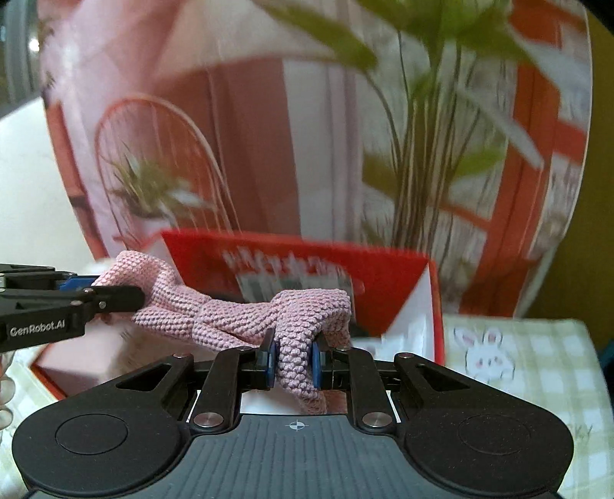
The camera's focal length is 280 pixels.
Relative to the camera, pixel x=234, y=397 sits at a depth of 0.066 metres.
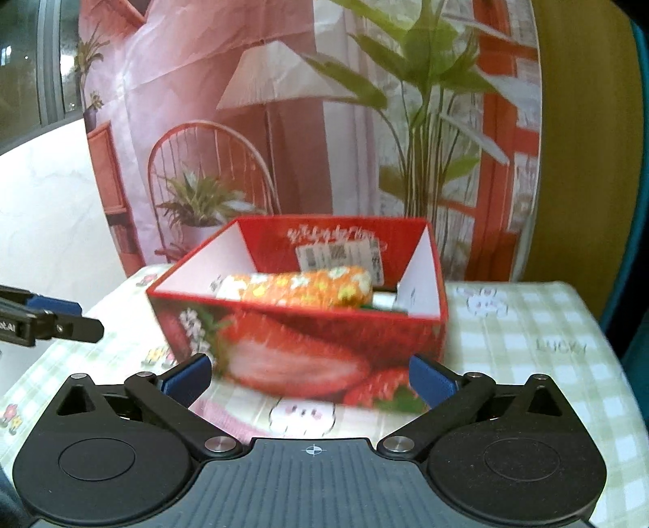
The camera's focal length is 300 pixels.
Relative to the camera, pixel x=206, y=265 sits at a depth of 0.409 metres.
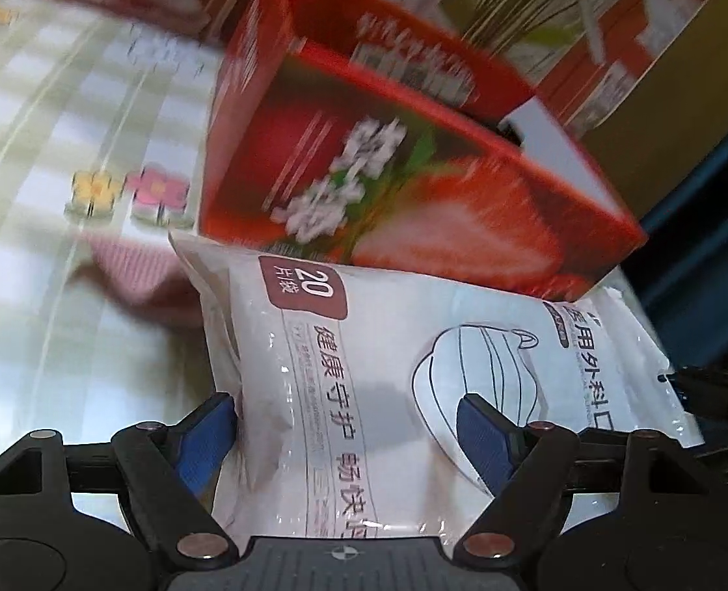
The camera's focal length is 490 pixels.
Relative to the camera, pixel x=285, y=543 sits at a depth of 0.061 metres.
